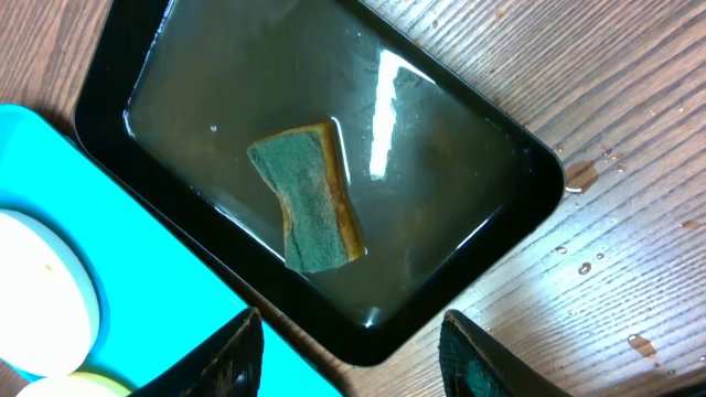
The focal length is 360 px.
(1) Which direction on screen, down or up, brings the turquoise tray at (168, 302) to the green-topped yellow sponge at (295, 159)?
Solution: up
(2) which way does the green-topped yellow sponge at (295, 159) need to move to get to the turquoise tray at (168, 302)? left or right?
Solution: left
